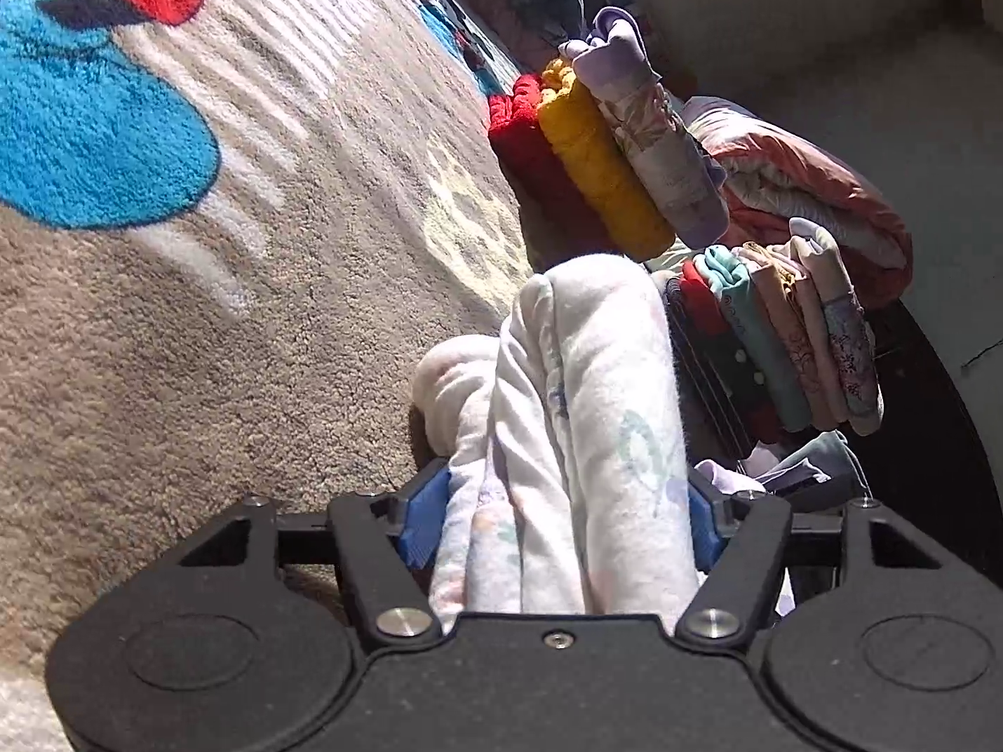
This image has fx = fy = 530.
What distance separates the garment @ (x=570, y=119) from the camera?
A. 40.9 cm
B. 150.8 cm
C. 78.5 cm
A.
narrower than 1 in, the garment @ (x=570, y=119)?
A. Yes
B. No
B.
